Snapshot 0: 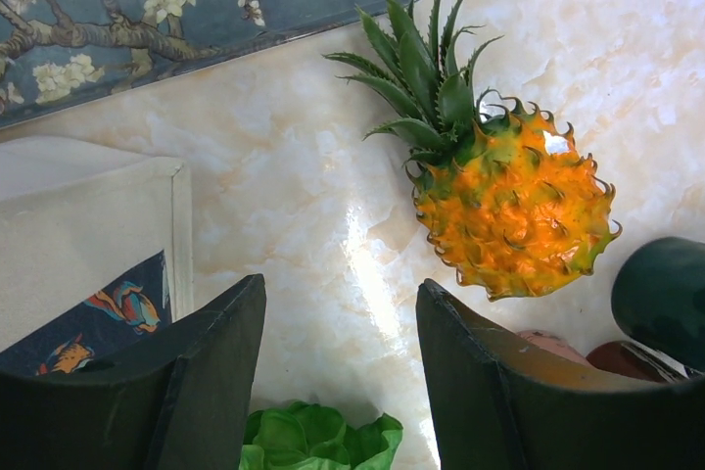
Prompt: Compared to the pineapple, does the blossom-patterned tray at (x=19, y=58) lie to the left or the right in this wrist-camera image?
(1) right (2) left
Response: 2

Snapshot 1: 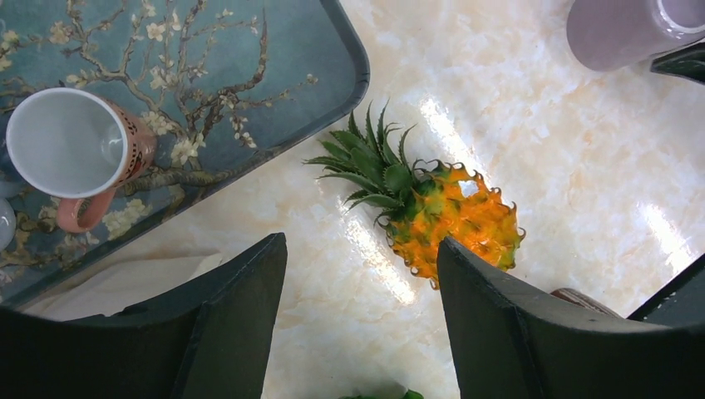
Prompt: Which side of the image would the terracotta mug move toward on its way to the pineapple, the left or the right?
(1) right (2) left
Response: 1

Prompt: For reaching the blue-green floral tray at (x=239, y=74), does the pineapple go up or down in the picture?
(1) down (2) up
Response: 2

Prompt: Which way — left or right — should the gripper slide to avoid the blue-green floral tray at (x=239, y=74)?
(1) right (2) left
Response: 1

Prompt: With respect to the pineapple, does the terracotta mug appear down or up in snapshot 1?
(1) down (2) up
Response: 2

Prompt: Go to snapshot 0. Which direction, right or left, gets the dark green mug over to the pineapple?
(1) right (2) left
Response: 2

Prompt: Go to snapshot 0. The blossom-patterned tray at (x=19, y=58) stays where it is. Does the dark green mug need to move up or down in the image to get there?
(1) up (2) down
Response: 1

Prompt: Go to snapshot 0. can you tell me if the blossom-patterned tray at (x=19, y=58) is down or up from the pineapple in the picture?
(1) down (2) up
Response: 2

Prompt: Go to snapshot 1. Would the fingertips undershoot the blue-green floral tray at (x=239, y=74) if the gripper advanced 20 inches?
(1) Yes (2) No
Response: 2

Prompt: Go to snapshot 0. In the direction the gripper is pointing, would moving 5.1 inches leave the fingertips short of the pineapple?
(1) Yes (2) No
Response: 2

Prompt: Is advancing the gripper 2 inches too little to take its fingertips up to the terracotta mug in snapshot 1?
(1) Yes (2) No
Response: 1

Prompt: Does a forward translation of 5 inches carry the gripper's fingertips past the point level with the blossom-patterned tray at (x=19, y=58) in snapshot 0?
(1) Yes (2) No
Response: 2

